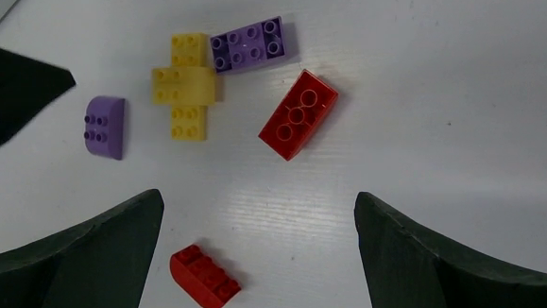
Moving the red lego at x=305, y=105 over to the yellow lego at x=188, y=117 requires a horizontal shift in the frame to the left.
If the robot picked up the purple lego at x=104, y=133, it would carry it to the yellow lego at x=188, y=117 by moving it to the right in the frame.
